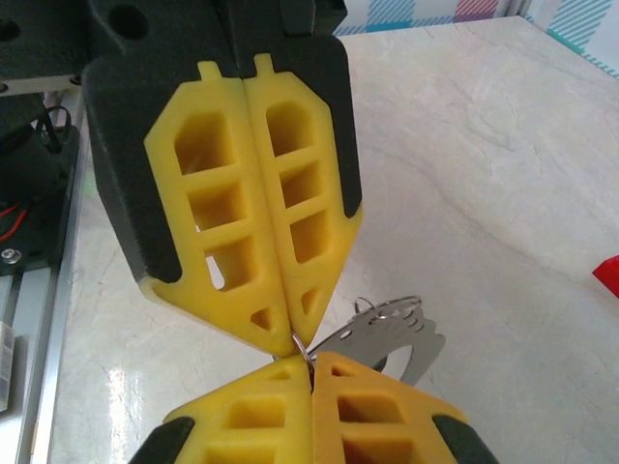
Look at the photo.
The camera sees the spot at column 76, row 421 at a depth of twenty-five centimetres.
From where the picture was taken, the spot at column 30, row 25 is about six centimetres away.
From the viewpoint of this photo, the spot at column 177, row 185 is seven centimetres away.
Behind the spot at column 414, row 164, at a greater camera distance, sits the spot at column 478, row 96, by nine centimetres.
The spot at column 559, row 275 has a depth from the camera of thirty-two centimetres.
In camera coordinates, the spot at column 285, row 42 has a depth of seven centimetres.
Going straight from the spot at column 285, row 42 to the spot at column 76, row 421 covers twenty-eight centimetres.
